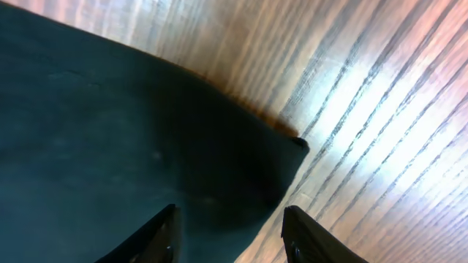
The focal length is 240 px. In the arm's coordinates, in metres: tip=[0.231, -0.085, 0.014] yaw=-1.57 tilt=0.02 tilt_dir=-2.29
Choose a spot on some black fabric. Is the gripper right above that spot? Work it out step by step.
Black fabric: pixel (127, 141)
Spot straight below the gripper: (231, 185)
Offset right in the picture ≈ -0.046 m
Offset up in the picture ≈ 0.023 m
Picture right, in the arm's axes = (cos(yaw), sin(yaw)) = (cos(-1.57), sin(-1.57)) = (0.001, -1.000)
Picture up, in the arm's axes = (-sin(yaw), cos(yaw)) = (1.000, 0.001)
Move = offset right × picture right + offset up × picture up = -0.046 × (0.001, -1.000) + 0.023 × (1.000, 0.001) = (0.023, 0.046) m
Goal = tip + move = (0.231, -0.085) + (0.023, 0.046) = (0.254, -0.039) m
Distance to move = √(0.023² + 0.046²) = 0.051 m
Lined up (within 0.02 m)? 0.051 ≥ 0.02, so no
